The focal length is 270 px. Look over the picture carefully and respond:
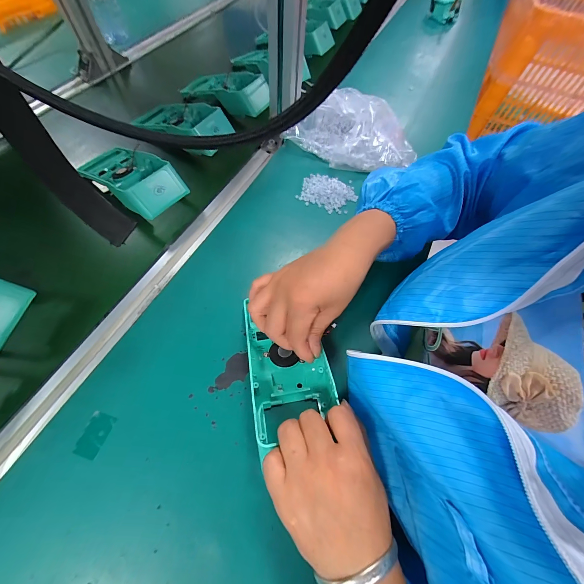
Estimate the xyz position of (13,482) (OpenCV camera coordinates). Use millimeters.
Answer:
(-257, 176, 247)

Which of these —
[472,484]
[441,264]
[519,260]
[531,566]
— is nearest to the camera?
[531,566]

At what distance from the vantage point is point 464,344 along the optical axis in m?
0.221

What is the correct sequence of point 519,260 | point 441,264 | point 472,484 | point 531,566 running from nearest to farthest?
point 531,566 → point 472,484 → point 519,260 → point 441,264

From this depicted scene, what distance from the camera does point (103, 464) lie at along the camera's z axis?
258 mm

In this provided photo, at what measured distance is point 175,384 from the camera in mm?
294

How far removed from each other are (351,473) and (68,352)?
33.3cm

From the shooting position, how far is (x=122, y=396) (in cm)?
28.5

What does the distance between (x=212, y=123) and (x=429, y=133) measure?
0.711 metres

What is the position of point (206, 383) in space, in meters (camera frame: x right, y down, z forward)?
(-0.095, 0.102, 0.298)

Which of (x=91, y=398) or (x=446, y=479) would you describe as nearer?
(x=446, y=479)

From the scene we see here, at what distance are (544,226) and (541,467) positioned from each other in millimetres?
147

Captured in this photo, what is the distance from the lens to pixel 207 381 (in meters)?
0.300

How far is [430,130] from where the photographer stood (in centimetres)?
81.7

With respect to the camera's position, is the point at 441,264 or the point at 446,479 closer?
the point at 446,479

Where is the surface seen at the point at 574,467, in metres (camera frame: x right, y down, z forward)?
(0.155, 0.096, 0.147)

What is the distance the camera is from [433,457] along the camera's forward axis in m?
0.171

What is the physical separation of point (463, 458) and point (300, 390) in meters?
0.160

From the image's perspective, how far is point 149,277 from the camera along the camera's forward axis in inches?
14.14

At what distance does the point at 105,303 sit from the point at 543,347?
0.446 metres

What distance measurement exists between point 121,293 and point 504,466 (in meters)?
0.417

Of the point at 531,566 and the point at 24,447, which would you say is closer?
the point at 531,566

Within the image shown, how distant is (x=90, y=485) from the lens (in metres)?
0.251
